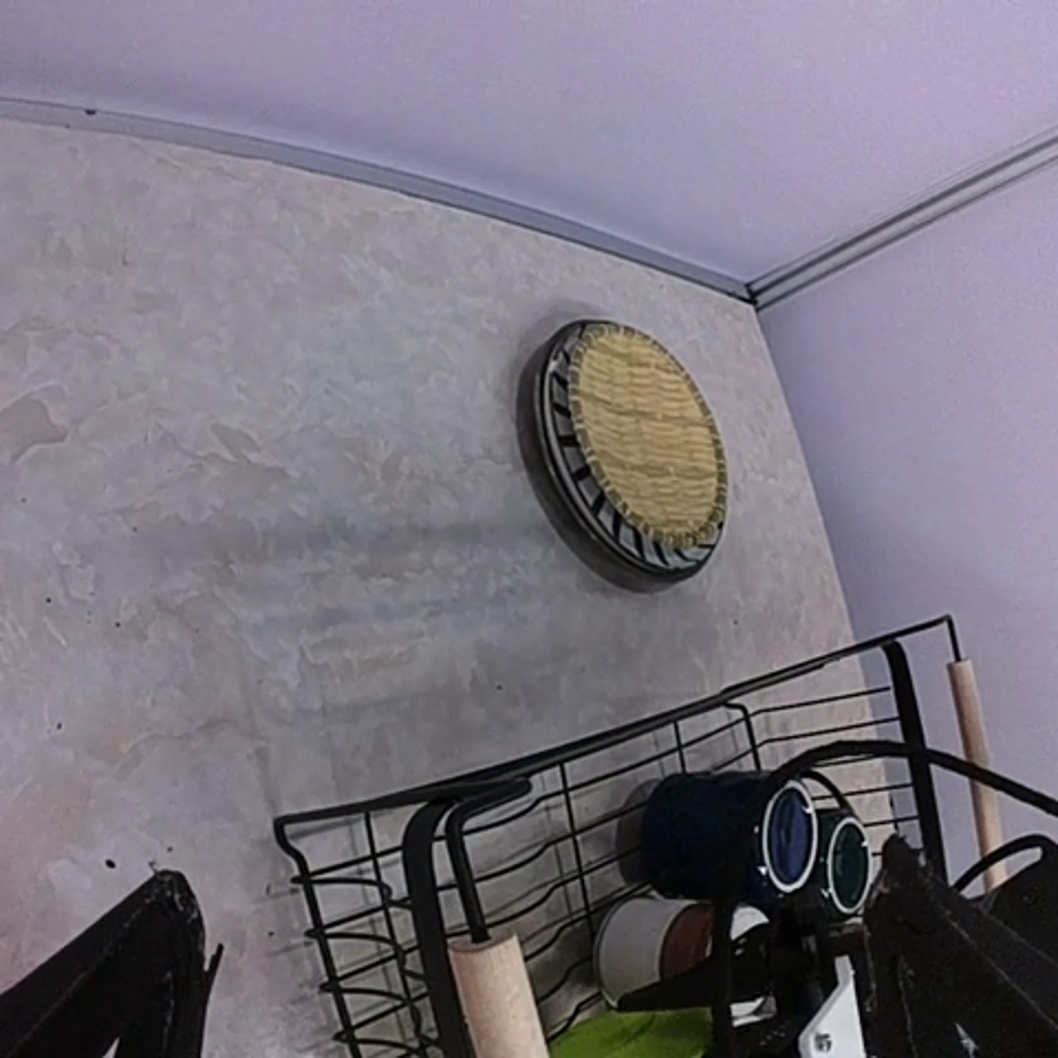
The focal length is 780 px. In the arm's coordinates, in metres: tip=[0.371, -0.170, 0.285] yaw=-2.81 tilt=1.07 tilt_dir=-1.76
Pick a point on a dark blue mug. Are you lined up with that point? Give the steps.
Dark blue mug: at (693, 814)
Where the gripper would land if lowered vertically: (106, 850)
Gap right in the picture ≈ 0.323 m
Gap up in the picture ≈ 0.028 m
Picture right, in the arm's axes = (cos(yaw), sin(yaw)) = (cos(-2.81), sin(-2.81)) = (-0.946, -0.326)
Picture up, in the arm's axes = (-sin(yaw), cos(yaw)) = (0.326, -0.946)
Move = gap right * picture right + gap up * picture up = 0.323 * (-0.946, -0.326) + 0.028 * (0.326, -0.946) = (-0.296, -0.132) m
Goal = tip + move = (0.371, -0.170) + (-0.296, -0.132) = (0.075, -0.302) m
Length of the move = sqrt((-0.296)^2 + (-0.132)^2) = 0.324 m
Lined up (within 0.02 m)? 0.324 >= 0.02, so no
